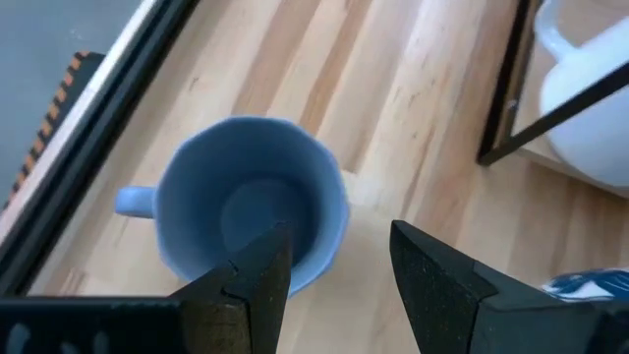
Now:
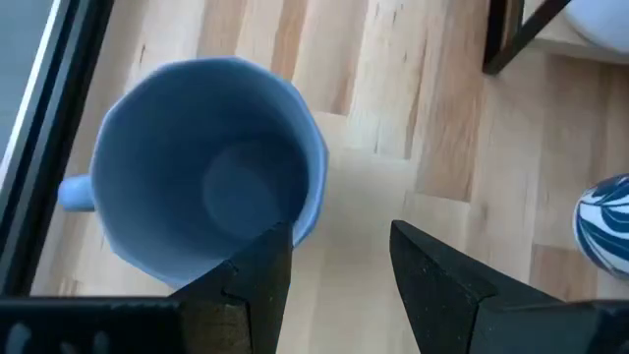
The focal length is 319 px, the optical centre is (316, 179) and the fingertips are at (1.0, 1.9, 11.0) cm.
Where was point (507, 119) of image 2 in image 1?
[491, 205]
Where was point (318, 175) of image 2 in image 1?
[339, 219]
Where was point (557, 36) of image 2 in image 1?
[539, 151]
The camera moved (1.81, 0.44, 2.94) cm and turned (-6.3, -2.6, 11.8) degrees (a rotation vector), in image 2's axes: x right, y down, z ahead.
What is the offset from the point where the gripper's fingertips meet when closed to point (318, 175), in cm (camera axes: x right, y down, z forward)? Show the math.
Match in image 1: (339, 219)
Lens distortion: small
Corrected for the turn = (339, 219) rotated by (6.3, 2.6, -11.8) degrees = (357, 177)
Parallax in x = 357 − 318 = 39 px
Pixels from centre = 357 − 316 = 41 px
Depth = (focal length × move right − pixels from centre × move ahead) / parallax = (319 × 1.81 − 41 × 2.94) / 39 = (577.39 − 120.54) / 39 = 456.85 / 39 = 11.7 cm
Right of the camera = (x − centre x) × depth / focal length = (318 − 316) × 11.7 / 319 = 0.1 cm
Down from the camera = (y − centre y) × depth / focal length = (175 − 179) × 11.7 / 319 = -0.1 cm
From the fingertips = (right, down, depth) − fingertips = (0.1, -0.1, 11.7) − (1.0, 1.9, 11.0) = (-0.9, -2.0, 0.7) cm
Between the fingers? maybe
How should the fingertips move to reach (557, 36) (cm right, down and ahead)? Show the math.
Match in image 1: (539, 151)
Lens distortion: small
Corrected for the turn = (539, 151) rotated by (6.3, 2.6, -11.8) degrees = (552, 64)
Parallax in y = 64 − 36 = 28 px
Pixels from centre = 64 − 179 = -115 px
Depth = (focal length × move down − pixels from centre × move ahead) / parallax = (319 × 0.44 − (-115) × 2.94) / 28 = (140.36 − (-338.1)) / 28 = 478.46 / 28 = 17.1 cm
Right of the camera ≈ 13.1 cm
Down from the camera ≈ -7.8 cm
From the fingertips = (right, down, depth) − fingertips = (13.1, -7.8, 17.1) − (1.0, 1.9, 11.0) = (12.1, -9.7, 6.1) cm
Between the fingers? no
